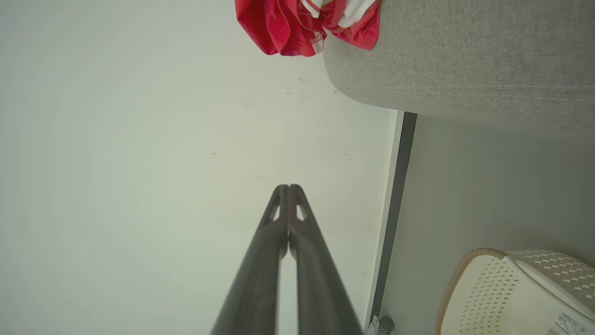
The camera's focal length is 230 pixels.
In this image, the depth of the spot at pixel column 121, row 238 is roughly 0.698 m.
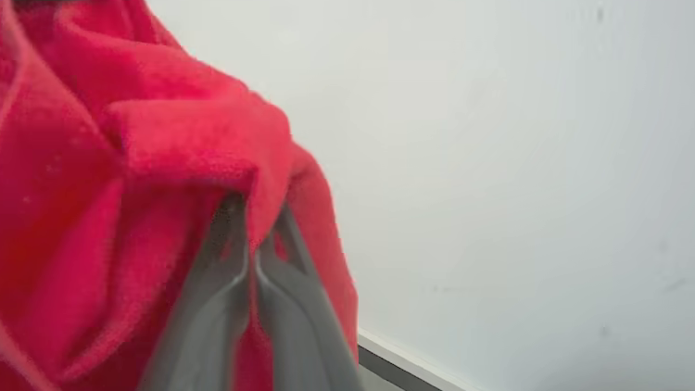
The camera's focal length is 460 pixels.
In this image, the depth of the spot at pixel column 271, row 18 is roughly 0.605 m.
